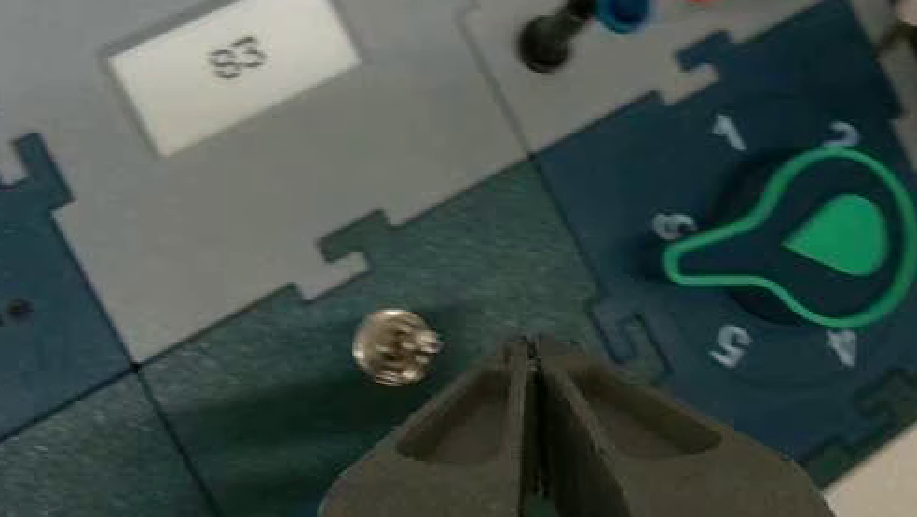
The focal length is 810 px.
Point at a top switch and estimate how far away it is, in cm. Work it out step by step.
Position in the image: (396, 346)
Edge pixels: (356, 330), (433, 364)
Span in the image = √((433 − 356)² + (364 − 330)²) = 84 px
Physical span ≈ 1.9 cm
Distance from the camera = focal length × physical span / span in the image = 810 × 1.9 / 84 = 18.3 cm
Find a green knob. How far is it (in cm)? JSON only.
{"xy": [807, 237], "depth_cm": 18.3}
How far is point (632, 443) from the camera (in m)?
0.093
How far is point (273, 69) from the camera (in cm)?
18.1
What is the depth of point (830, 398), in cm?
20.5
